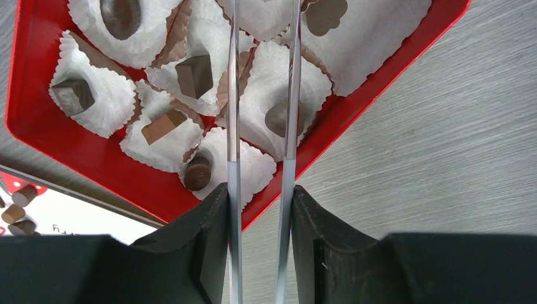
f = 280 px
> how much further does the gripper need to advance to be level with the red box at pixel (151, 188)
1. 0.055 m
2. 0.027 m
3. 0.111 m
1
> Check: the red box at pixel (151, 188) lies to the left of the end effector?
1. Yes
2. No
1
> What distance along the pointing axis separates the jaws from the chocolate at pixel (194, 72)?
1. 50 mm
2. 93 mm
2
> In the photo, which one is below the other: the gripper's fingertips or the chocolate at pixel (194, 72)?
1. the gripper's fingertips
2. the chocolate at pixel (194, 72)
1
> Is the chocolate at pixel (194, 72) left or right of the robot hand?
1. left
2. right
1
